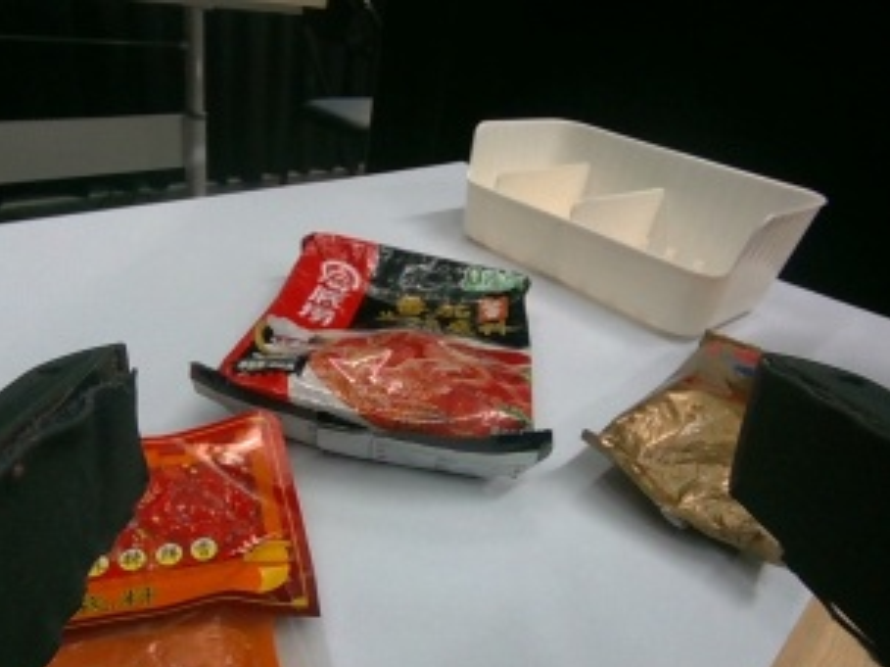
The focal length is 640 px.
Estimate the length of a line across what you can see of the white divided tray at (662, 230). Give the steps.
True size ≈ 23.2 cm
Edge pixels: (467, 181), (777, 272)
Size in pixels = √((777 − 467)² + (272 − 181)²) = 323 px
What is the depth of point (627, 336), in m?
0.42
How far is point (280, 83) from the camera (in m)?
2.53
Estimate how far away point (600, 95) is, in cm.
105.3
